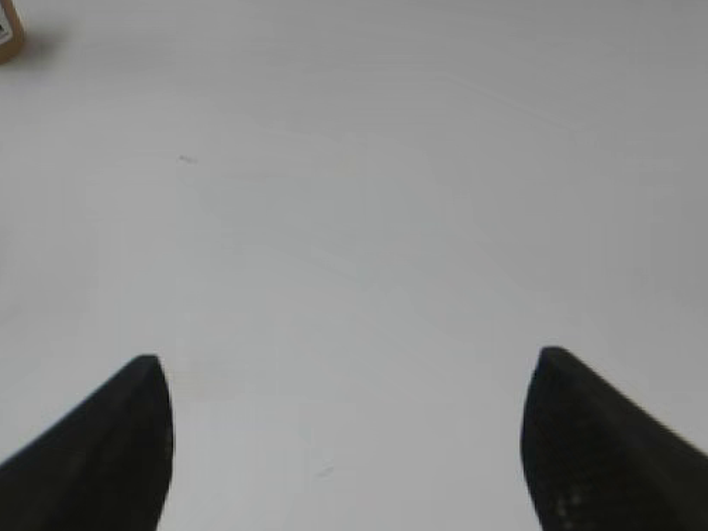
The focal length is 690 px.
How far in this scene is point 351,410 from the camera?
340 millimetres

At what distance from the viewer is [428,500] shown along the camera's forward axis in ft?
1.031

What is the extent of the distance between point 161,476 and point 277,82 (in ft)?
1.363

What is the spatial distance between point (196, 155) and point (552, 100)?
24.8 cm

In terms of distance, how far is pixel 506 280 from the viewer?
1.275 ft

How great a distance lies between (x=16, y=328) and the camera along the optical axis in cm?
36.7

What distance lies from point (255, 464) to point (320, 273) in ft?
0.372

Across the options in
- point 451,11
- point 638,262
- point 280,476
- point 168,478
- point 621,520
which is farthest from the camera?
point 451,11

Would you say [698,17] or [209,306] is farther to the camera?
[698,17]

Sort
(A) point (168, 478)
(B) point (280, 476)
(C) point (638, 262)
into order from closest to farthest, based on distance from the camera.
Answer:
(A) point (168, 478) → (B) point (280, 476) → (C) point (638, 262)

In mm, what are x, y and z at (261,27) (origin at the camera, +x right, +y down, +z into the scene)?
(-71, -183, 534)

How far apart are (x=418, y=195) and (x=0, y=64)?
31.8 cm

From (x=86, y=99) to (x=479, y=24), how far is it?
296 millimetres

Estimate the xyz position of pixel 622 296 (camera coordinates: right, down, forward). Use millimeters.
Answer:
(149, 17, 383)

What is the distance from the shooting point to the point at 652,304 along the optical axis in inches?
14.95

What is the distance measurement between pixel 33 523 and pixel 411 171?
0.387 metres

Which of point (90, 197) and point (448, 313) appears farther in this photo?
point (90, 197)

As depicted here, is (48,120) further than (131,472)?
Yes

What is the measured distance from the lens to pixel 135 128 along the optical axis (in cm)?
46.2

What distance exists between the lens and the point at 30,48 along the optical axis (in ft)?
1.684

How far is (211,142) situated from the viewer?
45.5 centimetres

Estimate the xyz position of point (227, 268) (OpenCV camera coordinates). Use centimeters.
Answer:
(-7.2, 0.2, 39.2)

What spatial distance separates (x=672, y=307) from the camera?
0.379 metres
